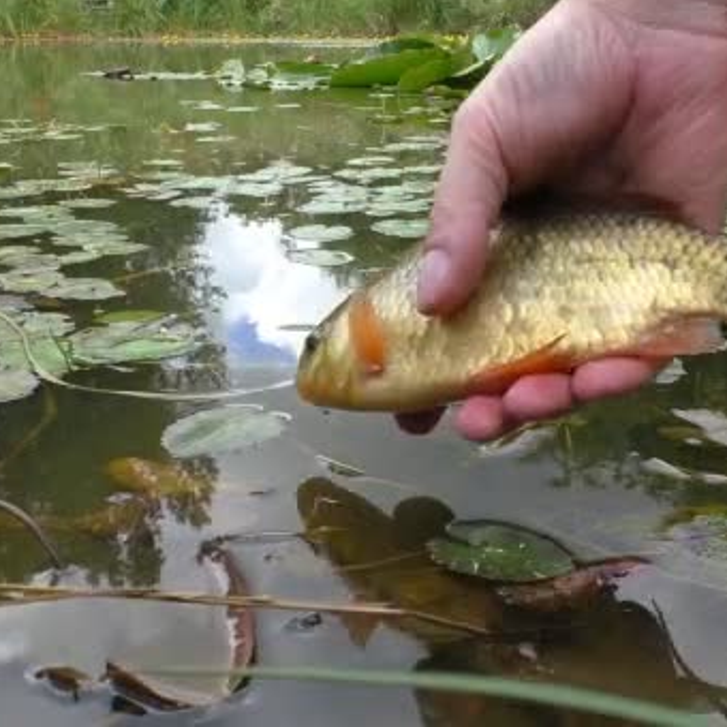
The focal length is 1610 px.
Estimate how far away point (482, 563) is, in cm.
54.3
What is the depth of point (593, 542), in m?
0.567
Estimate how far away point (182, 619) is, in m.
0.524
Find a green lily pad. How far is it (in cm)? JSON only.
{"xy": [499, 552], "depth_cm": 54.9}
